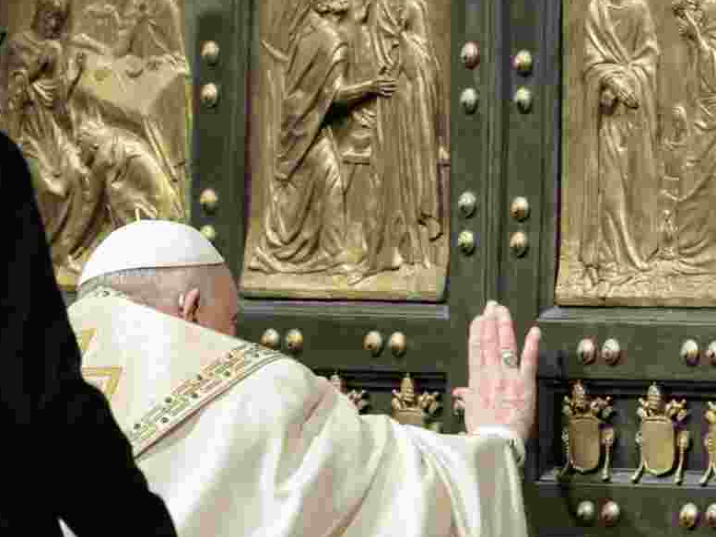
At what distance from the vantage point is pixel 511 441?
8.01m

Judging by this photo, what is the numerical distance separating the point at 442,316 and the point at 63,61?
152 cm

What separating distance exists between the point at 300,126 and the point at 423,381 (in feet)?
2.56

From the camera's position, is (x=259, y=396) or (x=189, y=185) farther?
(x=189, y=185)

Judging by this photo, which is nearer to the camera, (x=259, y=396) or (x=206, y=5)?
(x=259, y=396)

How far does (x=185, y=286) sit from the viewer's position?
7812 mm

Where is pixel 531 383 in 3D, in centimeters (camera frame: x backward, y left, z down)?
(-826, -42, 28)

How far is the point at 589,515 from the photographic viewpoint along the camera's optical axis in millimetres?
8611

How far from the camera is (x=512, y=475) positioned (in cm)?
781

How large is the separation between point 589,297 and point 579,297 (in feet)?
0.09

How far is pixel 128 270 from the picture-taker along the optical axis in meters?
7.87

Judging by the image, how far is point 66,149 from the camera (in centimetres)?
966

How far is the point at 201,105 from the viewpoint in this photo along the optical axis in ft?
30.7

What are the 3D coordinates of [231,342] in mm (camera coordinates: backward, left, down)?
(-7379, 271, 158)

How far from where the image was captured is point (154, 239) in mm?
7930

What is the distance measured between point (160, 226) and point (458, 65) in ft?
4.04

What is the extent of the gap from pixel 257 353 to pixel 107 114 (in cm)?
234

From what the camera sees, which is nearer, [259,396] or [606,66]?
[259,396]

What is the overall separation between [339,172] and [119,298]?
1.61 meters

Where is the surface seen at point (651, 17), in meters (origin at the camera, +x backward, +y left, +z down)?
(-8.62, -0.74, -0.63)

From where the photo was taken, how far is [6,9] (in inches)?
388
